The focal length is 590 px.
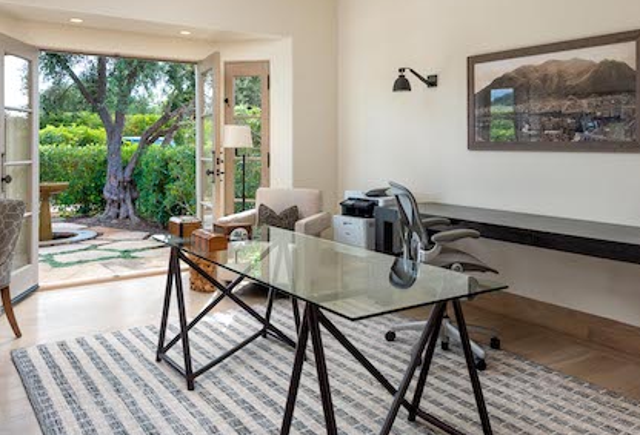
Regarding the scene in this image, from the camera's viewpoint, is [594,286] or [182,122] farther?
[182,122]

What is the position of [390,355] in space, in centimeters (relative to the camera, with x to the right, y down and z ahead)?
(40, 78, 350)

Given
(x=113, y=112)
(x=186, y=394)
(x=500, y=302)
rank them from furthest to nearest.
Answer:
1. (x=113, y=112)
2. (x=500, y=302)
3. (x=186, y=394)

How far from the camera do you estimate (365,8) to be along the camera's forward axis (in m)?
5.40

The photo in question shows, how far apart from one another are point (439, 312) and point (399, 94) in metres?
3.15

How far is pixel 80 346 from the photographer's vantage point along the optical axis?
364 centimetres

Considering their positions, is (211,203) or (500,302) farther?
(211,203)

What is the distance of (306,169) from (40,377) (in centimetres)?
314

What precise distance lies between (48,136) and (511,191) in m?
8.16

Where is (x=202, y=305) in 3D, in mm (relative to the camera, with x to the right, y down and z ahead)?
(-899, 653, 4578)

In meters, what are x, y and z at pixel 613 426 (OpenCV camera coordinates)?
(1.27, 0.90, 2.69)

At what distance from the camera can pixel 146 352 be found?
3541 mm

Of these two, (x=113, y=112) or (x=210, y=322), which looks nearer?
(x=210, y=322)

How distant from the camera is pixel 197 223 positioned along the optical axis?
3578 mm

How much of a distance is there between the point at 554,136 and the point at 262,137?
2942 mm

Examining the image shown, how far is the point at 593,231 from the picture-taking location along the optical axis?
3346 mm

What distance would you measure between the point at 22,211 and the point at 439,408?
2.78m

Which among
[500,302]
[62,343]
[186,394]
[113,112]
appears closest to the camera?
[186,394]

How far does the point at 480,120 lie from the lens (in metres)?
4.34

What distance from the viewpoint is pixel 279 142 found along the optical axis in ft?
19.0

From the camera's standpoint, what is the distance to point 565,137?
12.5 ft

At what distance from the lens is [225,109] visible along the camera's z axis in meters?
5.72

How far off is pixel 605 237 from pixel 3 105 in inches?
167
